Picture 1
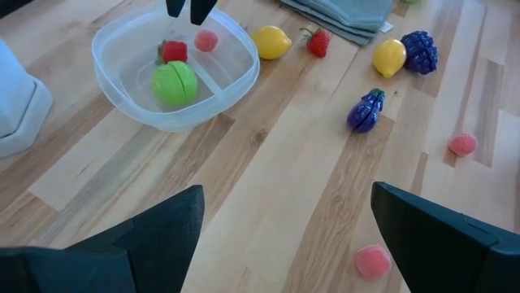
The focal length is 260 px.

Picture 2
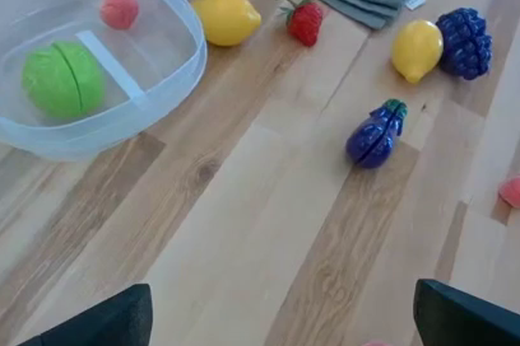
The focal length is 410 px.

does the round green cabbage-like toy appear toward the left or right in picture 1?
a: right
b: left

b

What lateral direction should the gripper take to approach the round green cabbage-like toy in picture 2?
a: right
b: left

b

